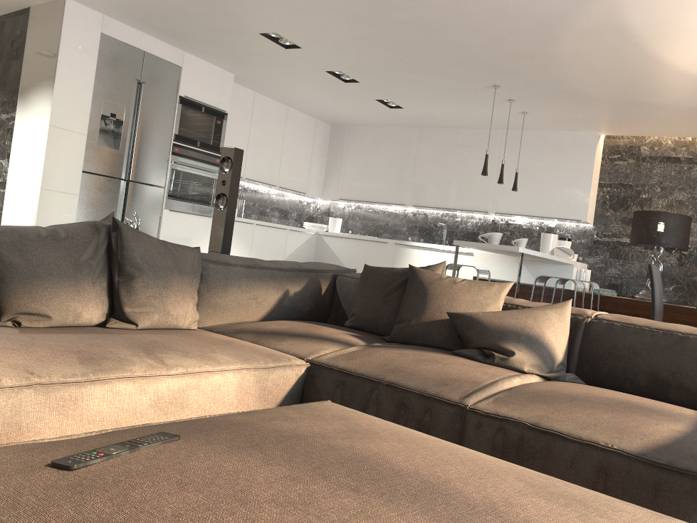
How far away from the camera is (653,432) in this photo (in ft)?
5.20

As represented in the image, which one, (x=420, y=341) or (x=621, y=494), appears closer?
(x=621, y=494)

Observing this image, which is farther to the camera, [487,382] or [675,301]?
[675,301]

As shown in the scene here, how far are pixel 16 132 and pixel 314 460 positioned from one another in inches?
217

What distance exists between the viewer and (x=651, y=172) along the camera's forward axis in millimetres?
6805

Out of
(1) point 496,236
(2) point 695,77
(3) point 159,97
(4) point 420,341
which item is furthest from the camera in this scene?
(3) point 159,97

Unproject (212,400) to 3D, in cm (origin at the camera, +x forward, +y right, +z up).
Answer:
(195, -41, -42)

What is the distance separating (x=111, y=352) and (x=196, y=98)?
5.03 meters

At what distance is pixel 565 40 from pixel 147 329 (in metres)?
3.58

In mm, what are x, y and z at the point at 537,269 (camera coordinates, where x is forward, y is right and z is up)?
(6757, 2092, -88)

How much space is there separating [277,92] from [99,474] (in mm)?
6830

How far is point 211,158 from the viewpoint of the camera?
671 cm

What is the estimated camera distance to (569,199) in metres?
6.96

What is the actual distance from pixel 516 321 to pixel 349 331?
29.4 inches

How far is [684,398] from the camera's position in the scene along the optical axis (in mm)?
2087

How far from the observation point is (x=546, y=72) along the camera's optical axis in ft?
16.8

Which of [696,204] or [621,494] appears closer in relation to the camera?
[621,494]

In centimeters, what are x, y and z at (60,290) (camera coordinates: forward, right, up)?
(212, -91, -9)

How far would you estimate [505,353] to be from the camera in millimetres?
2217

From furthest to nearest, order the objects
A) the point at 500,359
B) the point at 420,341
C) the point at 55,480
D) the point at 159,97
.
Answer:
the point at 159,97 → the point at 420,341 → the point at 500,359 → the point at 55,480

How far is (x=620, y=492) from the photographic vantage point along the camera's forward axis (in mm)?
1469

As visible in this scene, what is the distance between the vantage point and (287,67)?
6254mm

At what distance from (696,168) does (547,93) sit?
2221 mm
